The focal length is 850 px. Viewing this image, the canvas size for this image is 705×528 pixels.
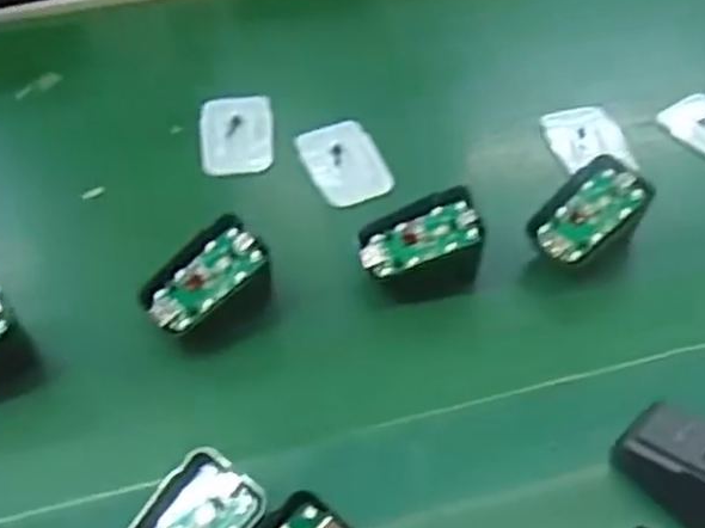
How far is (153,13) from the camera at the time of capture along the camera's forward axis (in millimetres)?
677

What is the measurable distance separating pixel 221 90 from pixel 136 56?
0.224 ft

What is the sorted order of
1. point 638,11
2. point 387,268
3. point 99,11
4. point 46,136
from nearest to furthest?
point 387,268 → point 46,136 → point 99,11 → point 638,11

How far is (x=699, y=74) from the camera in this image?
35.82 inches

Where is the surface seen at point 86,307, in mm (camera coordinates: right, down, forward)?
(-161, 27, 530)

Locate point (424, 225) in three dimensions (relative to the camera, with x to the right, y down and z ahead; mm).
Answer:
(40, -21, 469)

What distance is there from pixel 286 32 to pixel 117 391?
345mm

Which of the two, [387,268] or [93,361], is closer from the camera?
[387,268]

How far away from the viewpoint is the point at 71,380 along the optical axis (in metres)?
0.504

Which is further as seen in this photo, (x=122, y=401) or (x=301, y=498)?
(x=122, y=401)

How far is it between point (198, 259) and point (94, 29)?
0.277m

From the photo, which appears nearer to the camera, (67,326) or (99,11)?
(67,326)

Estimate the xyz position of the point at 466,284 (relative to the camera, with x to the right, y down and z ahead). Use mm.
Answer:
(66, 12, 489)

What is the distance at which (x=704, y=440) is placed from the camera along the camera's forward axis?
376 millimetres

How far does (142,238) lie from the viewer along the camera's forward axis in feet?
1.935

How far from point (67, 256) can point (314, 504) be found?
27.7cm

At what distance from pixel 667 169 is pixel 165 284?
0.312 meters

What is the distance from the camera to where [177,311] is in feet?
1.472

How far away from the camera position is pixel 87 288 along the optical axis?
542mm

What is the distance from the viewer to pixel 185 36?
2.244 ft

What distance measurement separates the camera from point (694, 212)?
1.718ft

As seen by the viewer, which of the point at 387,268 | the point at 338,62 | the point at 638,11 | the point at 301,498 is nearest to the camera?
the point at 301,498

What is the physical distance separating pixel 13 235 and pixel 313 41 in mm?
316
